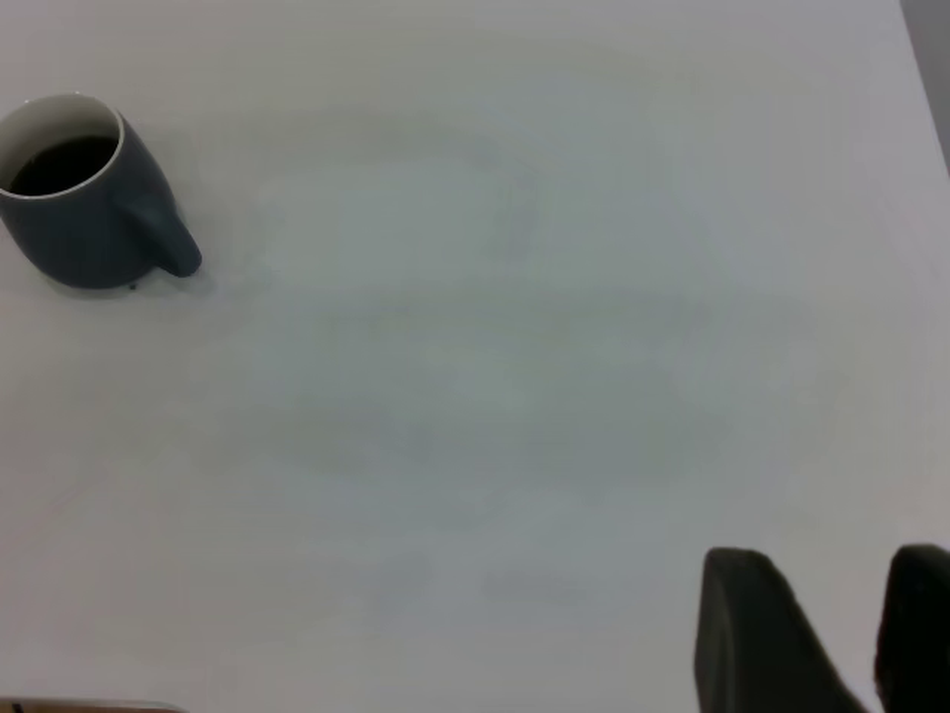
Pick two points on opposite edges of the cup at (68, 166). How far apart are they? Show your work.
True span ≈ 11.2 cm
Edge pixels: (37, 100), (123, 284)
Span in the image = √((123 − 37)² + (284 − 100)²) = 203 px
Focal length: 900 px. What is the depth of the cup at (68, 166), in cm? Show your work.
Distance = focal length × true span ÷ span in the image = 900 × 11.2 ÷ 203 = 49.7 cm
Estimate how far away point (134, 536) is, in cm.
46.7
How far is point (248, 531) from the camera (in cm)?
47.0
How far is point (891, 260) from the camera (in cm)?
55.6
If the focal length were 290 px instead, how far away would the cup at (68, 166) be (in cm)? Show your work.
Distance = focal length × true span ÷ span in the image = 290 × 11.2 ÷ 203 = 16.0 cm
